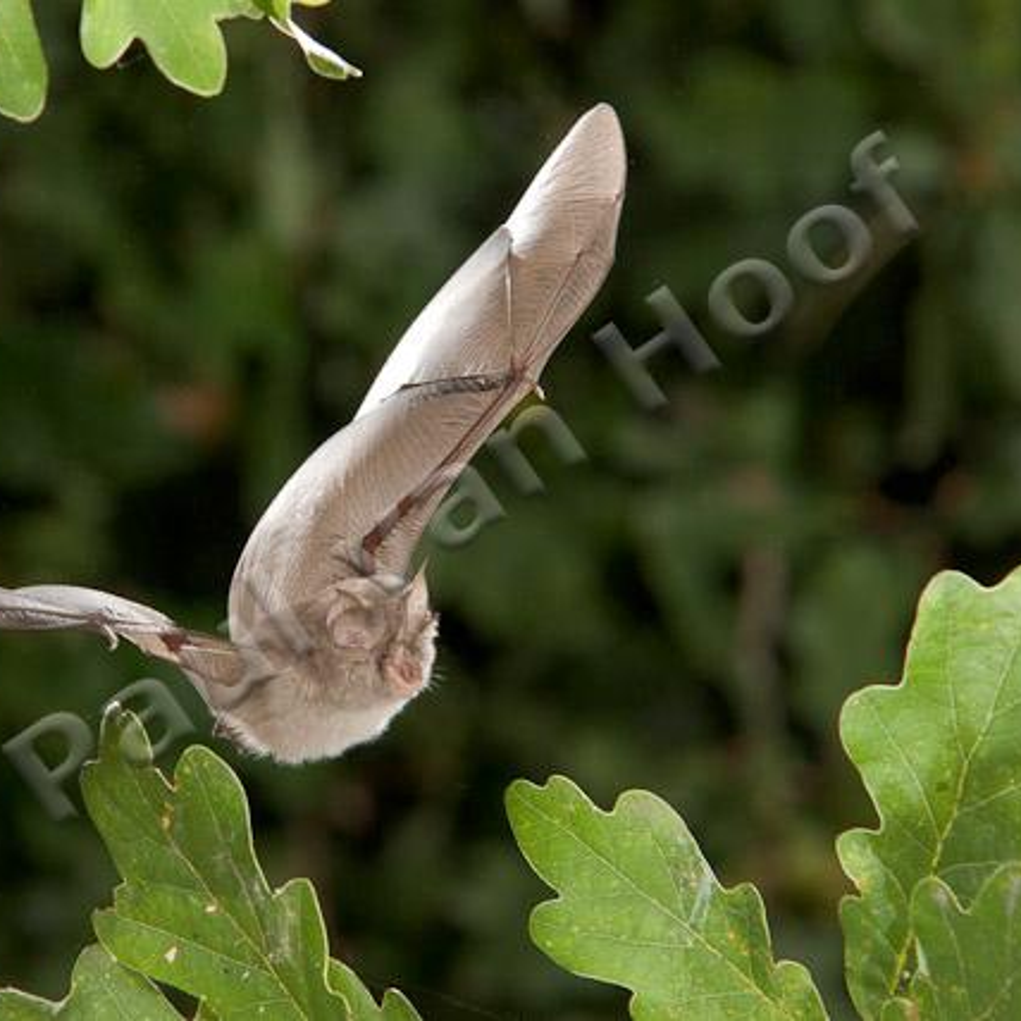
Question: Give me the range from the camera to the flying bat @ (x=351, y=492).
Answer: 33.6 in

